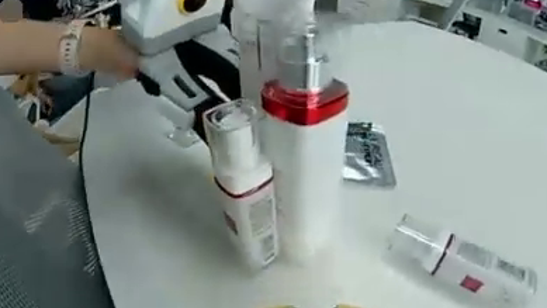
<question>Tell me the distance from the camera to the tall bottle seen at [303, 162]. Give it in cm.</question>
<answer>around 15.3 cm</answer>
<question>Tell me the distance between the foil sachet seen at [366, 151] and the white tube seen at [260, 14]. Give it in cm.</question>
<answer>around 21.0 cm</answer>
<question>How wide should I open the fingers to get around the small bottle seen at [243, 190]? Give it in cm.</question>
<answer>around 3.0 cm</answer>
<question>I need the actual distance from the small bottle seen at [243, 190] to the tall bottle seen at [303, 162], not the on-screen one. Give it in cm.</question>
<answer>around 3.4 cm</answer>
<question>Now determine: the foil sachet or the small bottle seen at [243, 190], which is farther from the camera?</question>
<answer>the foil sachet</answer>
